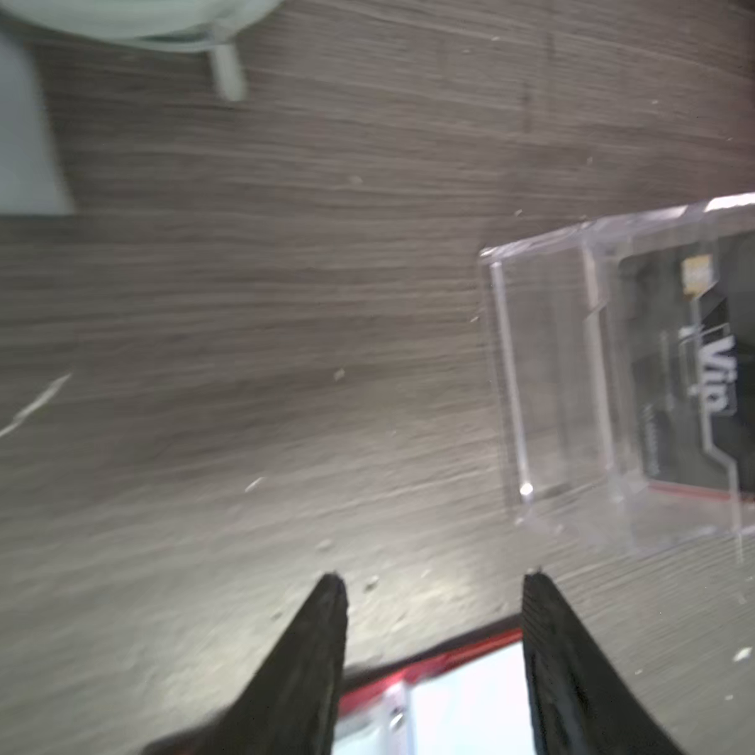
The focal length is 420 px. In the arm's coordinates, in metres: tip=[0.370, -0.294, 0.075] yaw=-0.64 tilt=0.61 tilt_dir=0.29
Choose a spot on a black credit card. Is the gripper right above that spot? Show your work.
Black credit card: pixel (715, 326)
Spot straight below the gripper: (354, 518)
Error right in the picture ≈ 0.110 m
Error up in the picture ≈ 0.063 m
Picture right, in the arm's axes = (cos(yaw), sin(yaw)) = (cos(-0.64), sin(-0.64)) = (0.802, -0.597)
Picture up, in the arm's axes = (-sin(yaw), cos(yaw)) = (0.597, 0.802)
Move = error right · picture right + error up · picture up = 0.110 · (0.802, -0.597) + 0.063 · (0.597, 0.802) = (0.126, -0.015) m
Target = tip + move = (0.370, -0.294) + (0.126, -0.015) = (0.496, -0.309) m
Distance to move = √(0.126² + (-0.015)²) = 0.127 m
Lined up (within 0.02 m)? 0.127 ≥ 0.02, so no
